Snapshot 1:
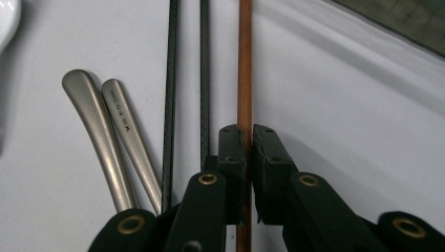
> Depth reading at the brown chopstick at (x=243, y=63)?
12.7 centimeters.
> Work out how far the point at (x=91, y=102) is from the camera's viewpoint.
13.3 centimeters.
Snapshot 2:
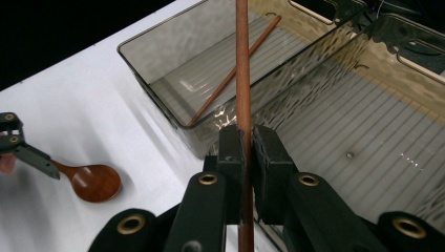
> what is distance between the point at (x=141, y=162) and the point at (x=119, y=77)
15.5 centimeters.
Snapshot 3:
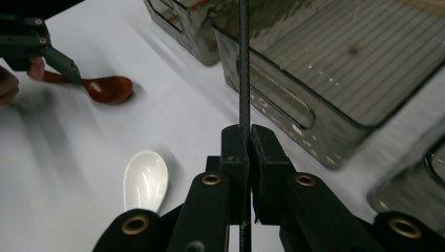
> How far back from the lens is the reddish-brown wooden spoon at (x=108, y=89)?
27.0 centimeters.
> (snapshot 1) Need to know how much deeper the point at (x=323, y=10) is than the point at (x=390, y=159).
2.6 centimeters.
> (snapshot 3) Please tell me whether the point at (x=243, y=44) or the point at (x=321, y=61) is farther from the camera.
The point at (x=321, y=61).
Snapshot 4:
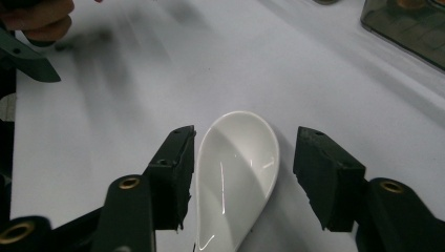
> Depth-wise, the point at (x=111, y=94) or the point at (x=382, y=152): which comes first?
The point at (x=382, y=152).
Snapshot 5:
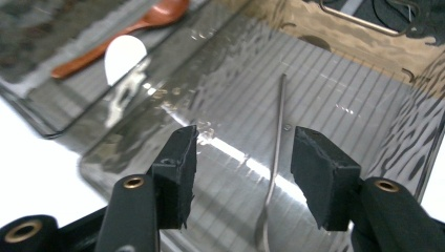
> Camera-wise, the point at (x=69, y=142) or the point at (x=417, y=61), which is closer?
The point at (x=69, y=142).
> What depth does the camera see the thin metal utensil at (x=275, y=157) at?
19.6 centimeters.
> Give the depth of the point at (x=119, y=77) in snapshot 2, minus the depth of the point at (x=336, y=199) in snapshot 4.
28.4 centimeters.
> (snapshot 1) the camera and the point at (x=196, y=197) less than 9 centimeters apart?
Yes.
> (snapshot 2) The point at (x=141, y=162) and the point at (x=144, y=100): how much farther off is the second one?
4.9 centimeters.
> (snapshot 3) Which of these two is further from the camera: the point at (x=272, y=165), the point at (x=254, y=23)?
The point at (x=254, y=23).
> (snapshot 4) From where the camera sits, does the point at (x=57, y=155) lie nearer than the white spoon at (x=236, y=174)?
No.
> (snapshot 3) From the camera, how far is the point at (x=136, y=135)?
24.2 centimeters.
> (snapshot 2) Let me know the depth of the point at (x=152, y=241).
5.4 centimeters.
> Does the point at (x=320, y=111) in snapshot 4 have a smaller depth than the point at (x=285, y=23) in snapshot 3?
Yes.
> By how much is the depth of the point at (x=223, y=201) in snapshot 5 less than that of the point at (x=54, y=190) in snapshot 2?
8.1 centimeters.
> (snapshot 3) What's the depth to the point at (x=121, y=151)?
23.5 centimeters.
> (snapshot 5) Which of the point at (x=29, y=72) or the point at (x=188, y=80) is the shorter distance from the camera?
The point at (x=188, y=80).
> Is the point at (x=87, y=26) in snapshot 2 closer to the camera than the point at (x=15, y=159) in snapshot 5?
No.
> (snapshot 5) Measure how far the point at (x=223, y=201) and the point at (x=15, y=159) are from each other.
20.1 centimeters.
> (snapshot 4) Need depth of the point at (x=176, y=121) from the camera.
15.6 centimeters.
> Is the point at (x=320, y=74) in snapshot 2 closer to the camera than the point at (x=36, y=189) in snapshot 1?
No.
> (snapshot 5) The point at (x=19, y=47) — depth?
24.3 centimeters.
